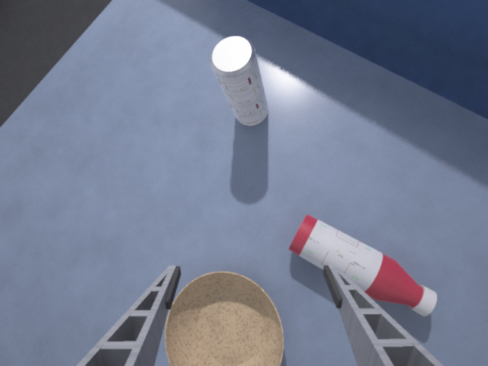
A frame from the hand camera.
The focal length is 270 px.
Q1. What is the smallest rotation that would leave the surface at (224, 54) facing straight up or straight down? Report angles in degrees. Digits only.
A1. 0

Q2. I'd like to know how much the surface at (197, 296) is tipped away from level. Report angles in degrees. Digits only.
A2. 48

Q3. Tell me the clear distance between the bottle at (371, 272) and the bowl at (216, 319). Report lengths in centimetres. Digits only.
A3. 5.7

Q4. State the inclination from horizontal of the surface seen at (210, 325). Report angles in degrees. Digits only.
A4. 0

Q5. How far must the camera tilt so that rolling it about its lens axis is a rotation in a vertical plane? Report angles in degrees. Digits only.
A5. 72

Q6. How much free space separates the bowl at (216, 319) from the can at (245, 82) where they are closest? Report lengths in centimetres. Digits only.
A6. 21.5

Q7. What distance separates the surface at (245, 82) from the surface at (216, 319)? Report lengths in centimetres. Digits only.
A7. 30.8

